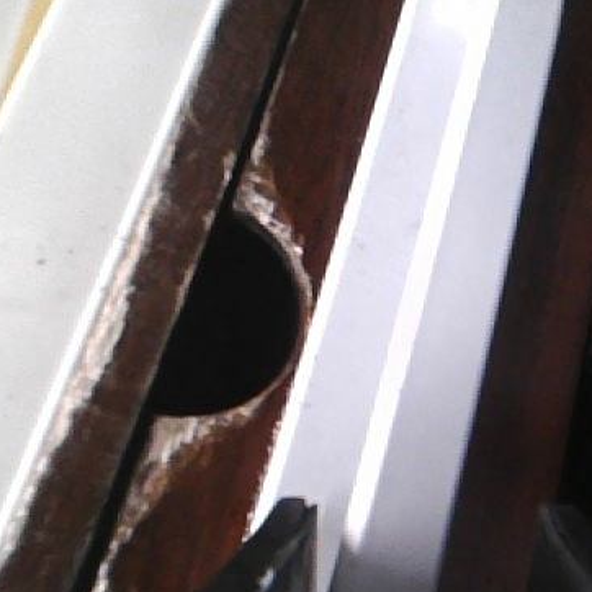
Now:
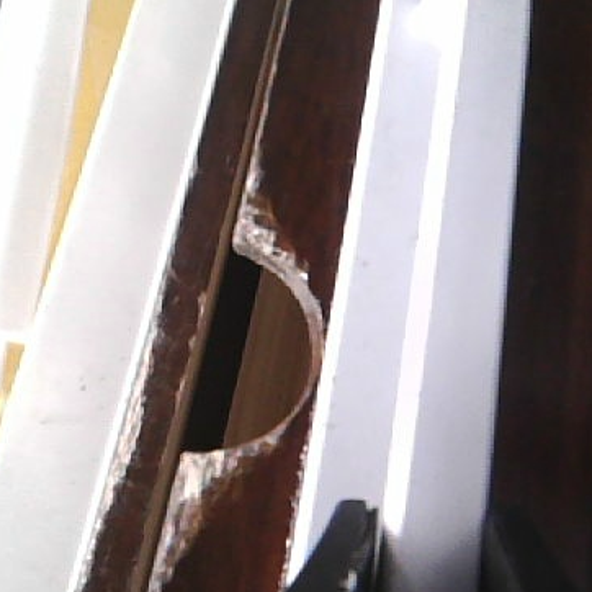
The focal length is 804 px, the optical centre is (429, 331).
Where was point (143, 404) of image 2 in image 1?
[128, 297]
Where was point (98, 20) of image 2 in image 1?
out of view
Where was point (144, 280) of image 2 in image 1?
[146, 124]
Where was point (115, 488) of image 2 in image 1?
[73, 414]
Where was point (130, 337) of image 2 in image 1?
[117, 201]
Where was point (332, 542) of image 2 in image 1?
on the gripper
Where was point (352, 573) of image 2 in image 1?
on the gripper
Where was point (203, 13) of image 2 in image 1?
out of view
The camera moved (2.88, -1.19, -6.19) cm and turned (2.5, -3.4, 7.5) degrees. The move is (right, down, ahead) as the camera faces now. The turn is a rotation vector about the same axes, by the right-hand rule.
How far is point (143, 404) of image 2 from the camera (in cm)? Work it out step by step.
In image 1: (128, 297)
Lens distortion: small
With the camera's turn undone = (128, 297) rotated by (-2.5, 3.4, -7.5) degrees = (182, 368)
Shift in x = 182 - 143 = 39 px
Pixels from centre = 182 - 429 = -247 px
Depth = (focal length * move right - pixels from centre * move ahead) / shift = (804 * 2.88 - (-247) * (-6.19)) / 39 = (2315.52 - 1528.93) / 39 = 786.59 / 39 = 20.2 cm
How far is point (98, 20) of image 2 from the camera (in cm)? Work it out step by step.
In image 1: out of view, so can't triangulate
Depth by eye ~ 24.4 cm
